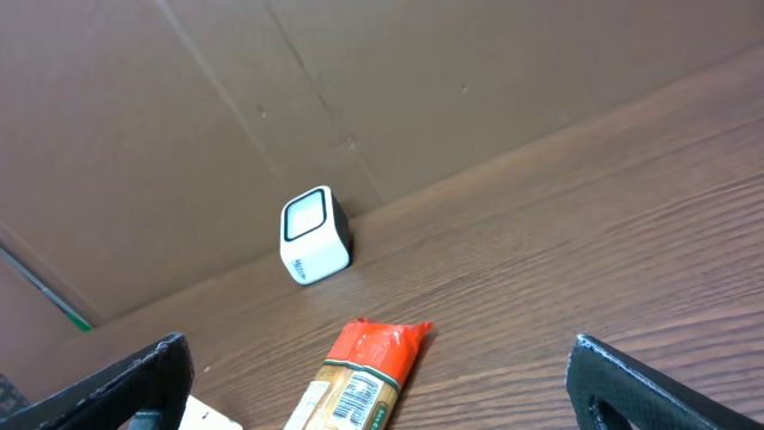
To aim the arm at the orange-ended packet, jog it 23 mm to the left and 178 mm down.
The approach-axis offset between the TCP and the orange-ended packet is 135 mm.
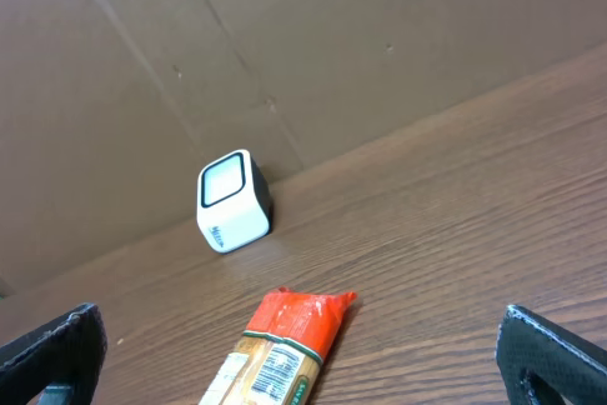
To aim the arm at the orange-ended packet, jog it 23 mm to the left and 179 mm down.
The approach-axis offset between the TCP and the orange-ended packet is 137 mm.
